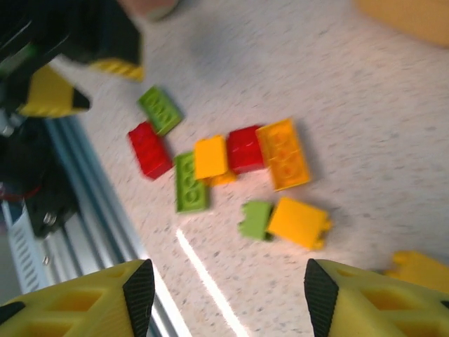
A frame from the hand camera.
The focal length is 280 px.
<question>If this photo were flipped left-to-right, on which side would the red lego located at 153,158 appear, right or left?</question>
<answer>right</answer>
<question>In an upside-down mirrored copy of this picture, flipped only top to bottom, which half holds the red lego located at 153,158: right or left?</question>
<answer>left</answer>
